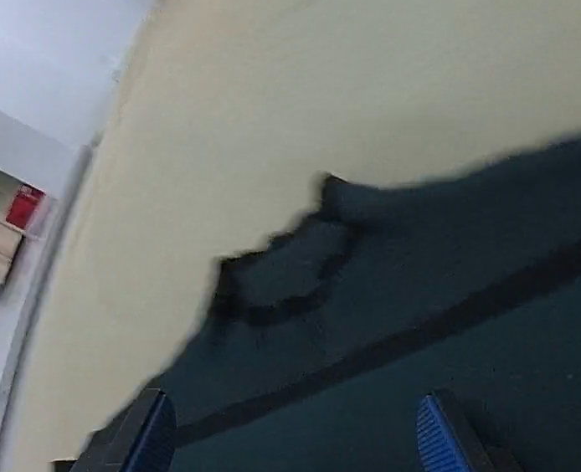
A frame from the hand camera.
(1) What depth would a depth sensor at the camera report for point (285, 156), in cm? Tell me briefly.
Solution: Roughly 34.7 centimeters.
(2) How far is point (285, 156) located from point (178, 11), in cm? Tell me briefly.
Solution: Around 91.0 centimeters.
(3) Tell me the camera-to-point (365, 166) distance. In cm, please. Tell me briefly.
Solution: The depth is 26.9 centimeters.
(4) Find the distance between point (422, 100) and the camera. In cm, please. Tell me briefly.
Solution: Close to 25.6 centimeters.
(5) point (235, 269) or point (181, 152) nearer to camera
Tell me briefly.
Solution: It's point (235, 269).
